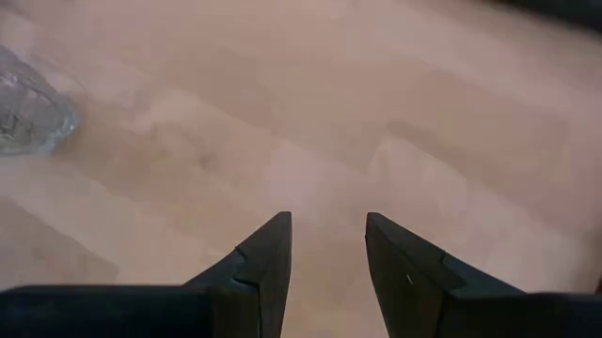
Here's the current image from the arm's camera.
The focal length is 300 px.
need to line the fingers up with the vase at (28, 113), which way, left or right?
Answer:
left
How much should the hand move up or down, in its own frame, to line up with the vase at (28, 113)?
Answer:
2.1 centimetres up
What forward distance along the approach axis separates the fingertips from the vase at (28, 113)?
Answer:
10.6 centimetres
